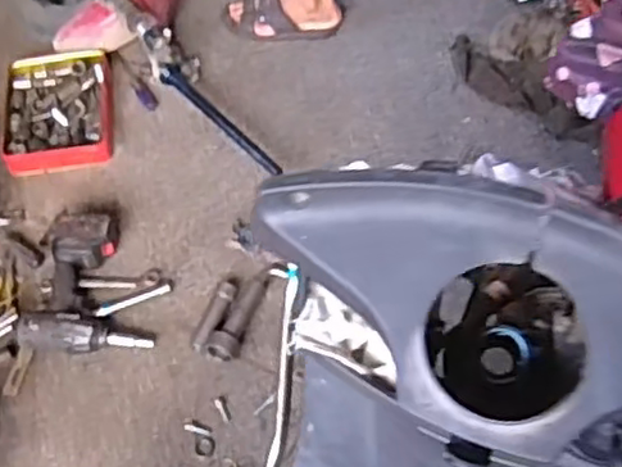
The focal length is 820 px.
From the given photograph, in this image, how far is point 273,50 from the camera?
1769 mm

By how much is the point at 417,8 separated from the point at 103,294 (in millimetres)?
919

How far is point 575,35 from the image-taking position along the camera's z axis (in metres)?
0.983

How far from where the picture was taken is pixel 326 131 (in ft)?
5.447

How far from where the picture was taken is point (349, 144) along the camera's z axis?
1.642m

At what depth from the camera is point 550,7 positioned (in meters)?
1.770

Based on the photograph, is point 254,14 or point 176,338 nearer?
point 176,338

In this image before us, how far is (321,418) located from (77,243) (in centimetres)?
72.7

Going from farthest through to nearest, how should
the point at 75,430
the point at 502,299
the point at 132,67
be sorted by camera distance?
the point at 132,67 > the point at 75,430 > the point at 502,299

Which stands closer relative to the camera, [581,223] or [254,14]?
[581,223]

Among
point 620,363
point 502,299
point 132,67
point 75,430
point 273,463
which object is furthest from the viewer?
point 132,67

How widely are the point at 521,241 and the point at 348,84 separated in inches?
50.20

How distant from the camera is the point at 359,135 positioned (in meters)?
1.651

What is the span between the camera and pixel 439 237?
18.59 inches

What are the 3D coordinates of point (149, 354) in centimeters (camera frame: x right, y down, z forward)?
(-28.3, 21.2, 143.6)

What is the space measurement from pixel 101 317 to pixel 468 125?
0.804 m

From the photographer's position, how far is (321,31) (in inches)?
69.10

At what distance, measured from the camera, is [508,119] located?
164.3 cm

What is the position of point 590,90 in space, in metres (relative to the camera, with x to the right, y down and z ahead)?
(0.337, -0.172, 0.992)

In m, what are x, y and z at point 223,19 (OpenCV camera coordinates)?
(-0.194, -0.475, 1.826)

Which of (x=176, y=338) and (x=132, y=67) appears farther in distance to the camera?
(x=132, y=67)

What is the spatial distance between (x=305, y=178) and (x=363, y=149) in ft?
3.807

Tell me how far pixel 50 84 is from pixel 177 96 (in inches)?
10.55
